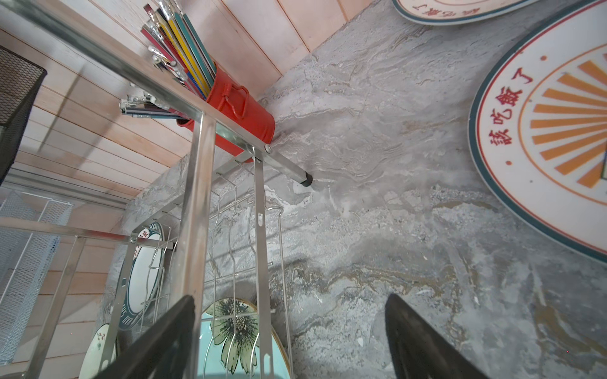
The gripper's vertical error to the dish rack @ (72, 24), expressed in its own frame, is 10.8 centimeters up.
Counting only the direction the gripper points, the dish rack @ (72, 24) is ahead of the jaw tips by 7.0 centimeters.
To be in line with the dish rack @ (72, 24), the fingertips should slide 10.8 centimeters left.
